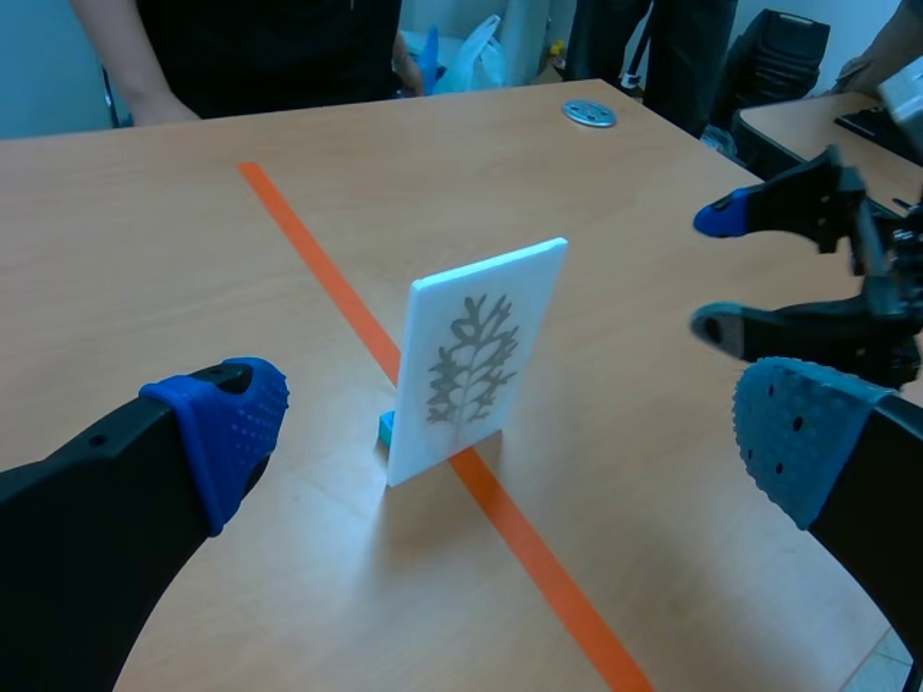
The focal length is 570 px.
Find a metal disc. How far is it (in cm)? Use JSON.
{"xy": [592, 114], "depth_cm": 73.6}
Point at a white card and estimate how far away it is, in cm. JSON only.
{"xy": [476, 316], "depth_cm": 27.0}
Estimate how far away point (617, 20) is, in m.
1.476
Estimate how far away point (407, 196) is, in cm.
53.9
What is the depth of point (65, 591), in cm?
6.5
